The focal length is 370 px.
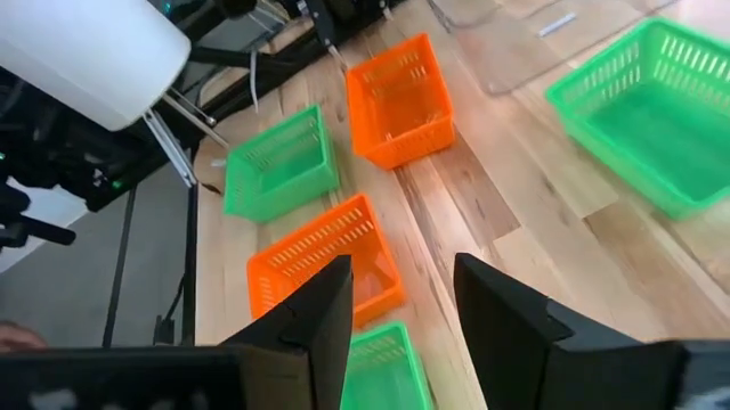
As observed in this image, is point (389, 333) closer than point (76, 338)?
Yes

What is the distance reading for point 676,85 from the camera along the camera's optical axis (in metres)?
0.331

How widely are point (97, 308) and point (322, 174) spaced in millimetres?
2674

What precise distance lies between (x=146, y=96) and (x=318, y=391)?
18.84 inches

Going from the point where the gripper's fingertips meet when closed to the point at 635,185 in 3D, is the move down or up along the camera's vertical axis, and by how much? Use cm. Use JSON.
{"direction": "up", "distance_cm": 3.5}

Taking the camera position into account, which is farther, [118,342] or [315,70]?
[118,342]

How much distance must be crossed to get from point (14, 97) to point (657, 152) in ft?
3.225

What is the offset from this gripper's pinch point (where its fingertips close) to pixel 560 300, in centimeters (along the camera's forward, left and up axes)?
(19.3, -14.4, -5.9)

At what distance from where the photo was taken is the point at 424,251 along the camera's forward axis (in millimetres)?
381

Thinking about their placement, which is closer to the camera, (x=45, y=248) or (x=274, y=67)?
(x=274, y=67)

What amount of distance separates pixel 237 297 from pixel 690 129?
50.4cm

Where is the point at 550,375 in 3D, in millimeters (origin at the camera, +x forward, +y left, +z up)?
(59, -28, -27)

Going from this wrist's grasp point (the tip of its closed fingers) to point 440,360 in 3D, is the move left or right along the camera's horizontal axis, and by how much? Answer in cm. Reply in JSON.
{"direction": "right", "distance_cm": 4.9}

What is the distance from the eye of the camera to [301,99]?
0.624 m

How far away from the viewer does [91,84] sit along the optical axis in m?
0.404

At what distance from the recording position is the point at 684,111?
32.6cm

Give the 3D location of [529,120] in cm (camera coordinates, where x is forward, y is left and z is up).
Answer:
(39.8, -17.0, 9.2)

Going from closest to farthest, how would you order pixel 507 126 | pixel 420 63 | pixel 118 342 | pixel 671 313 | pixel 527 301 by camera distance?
pixel 527 301
pixel 671 313
pixel 507 126
pixel 420 63
pixel 118 342

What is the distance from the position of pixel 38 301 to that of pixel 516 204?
12.035ft

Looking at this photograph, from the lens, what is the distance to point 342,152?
512 millimetres

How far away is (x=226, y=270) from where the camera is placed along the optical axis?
50.4cm

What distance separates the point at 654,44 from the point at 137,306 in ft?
8.542

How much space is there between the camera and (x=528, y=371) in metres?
0.065

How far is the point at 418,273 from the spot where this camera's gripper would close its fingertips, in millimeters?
269

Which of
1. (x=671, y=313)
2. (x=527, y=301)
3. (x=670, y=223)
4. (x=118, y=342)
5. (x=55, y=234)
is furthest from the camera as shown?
(x=118, y=342)

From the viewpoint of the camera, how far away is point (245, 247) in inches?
19.98

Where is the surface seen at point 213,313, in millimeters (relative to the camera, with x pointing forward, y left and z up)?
(475, 204, -140)
